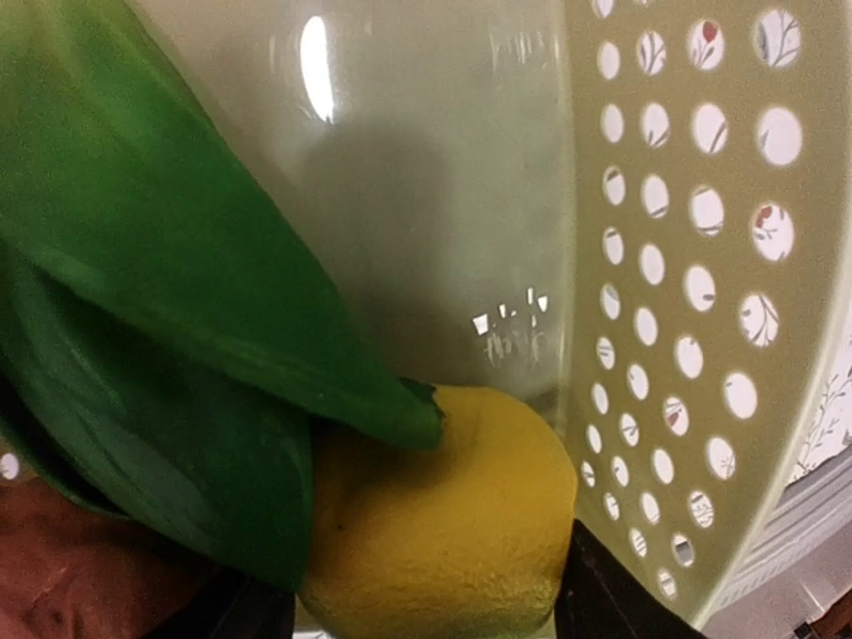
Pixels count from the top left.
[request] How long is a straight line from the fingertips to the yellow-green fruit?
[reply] About 2.5 cm.
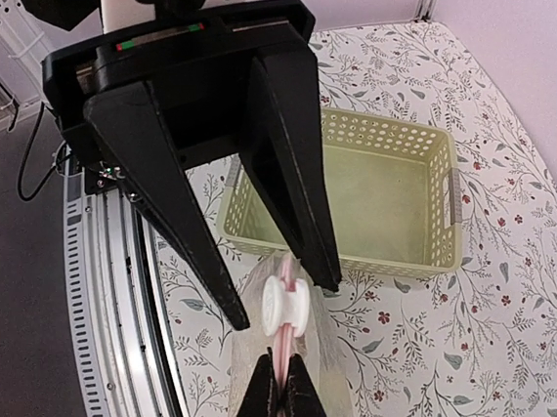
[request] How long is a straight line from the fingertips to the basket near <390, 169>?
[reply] About 44.8 cm.
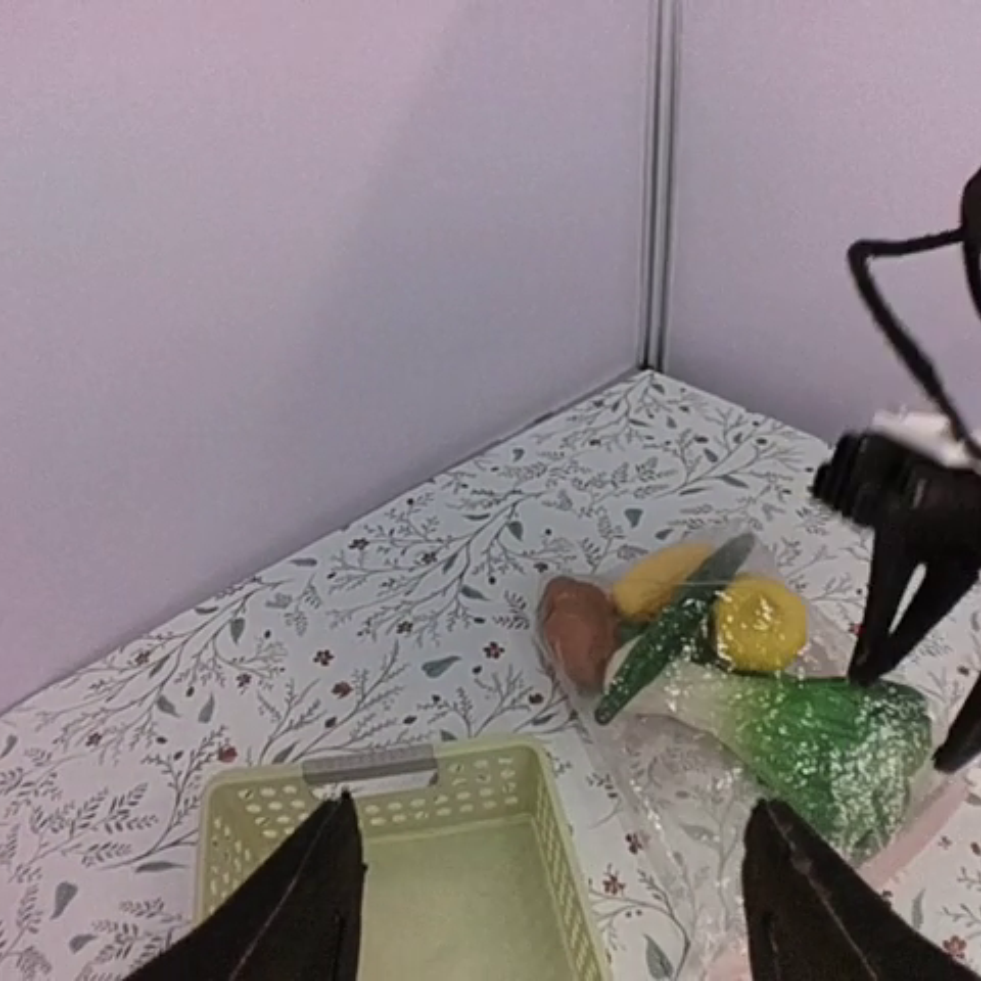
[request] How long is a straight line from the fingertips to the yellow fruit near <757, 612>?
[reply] About 39.6 cm.
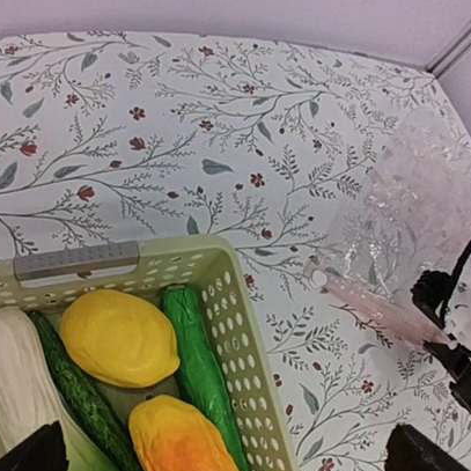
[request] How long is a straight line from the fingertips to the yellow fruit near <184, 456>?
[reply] About 15.2 cm.
